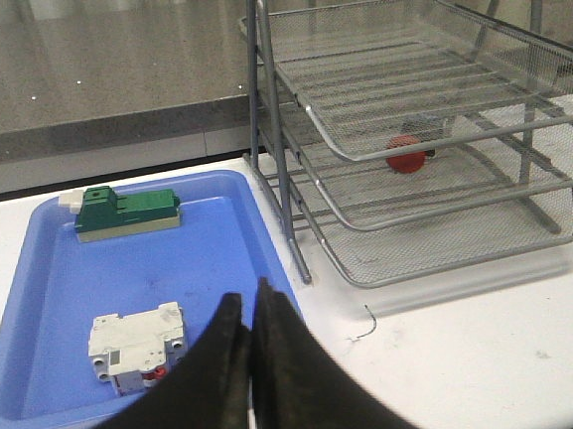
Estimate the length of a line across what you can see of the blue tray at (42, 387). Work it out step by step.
True size ~ 25.8 cm
Edge pixels: (0, 326), (278, 261)
Size in pixels = sqrt((278 - 0)**2 + (326 - 261)**2) = 285 px
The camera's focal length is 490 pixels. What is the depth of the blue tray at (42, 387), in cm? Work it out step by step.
Depth = focal length * true size / size in pixels = 490 * 25.8 / 285 = 44.4 cm
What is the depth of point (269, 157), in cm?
70.7
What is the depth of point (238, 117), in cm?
69.0
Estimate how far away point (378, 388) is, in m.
0.392
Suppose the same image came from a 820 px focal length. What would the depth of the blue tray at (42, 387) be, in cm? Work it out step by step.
Depth = focal length * true size / size in pixels = 820 * 25.8 / 285 = 74.2 cm
